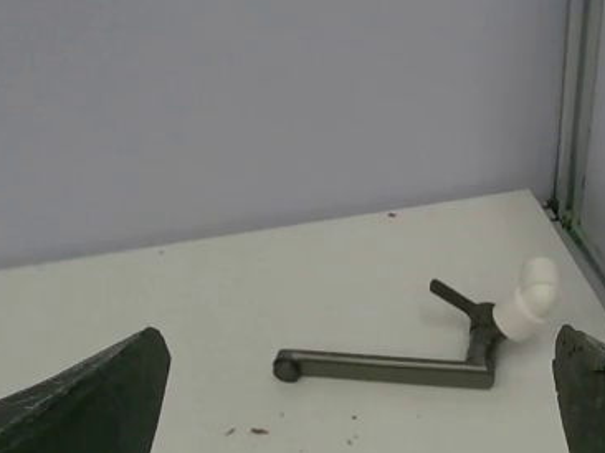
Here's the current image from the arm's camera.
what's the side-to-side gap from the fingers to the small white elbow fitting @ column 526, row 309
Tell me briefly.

I'd say 0.126 m to the right.

